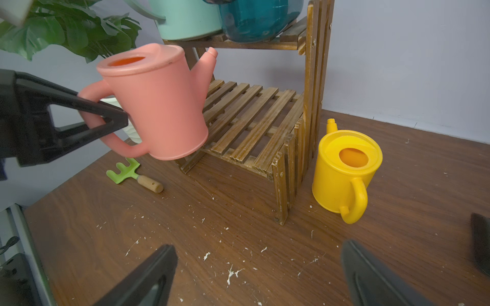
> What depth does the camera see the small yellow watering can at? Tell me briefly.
Roughly 289 mm.
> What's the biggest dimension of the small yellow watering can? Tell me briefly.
Somewhere around 143 mm.
